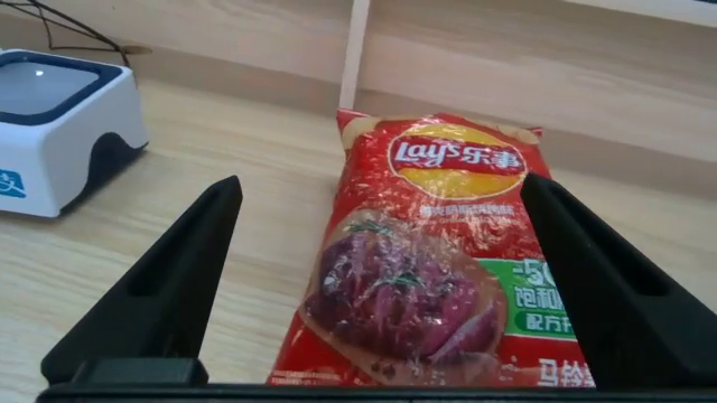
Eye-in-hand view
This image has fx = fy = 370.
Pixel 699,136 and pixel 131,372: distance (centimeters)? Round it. 68
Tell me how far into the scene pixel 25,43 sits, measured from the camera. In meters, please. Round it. 0.51
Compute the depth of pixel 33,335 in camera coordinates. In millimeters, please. 181
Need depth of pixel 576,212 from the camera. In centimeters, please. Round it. 10
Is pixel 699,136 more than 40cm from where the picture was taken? yes
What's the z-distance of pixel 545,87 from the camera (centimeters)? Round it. 50
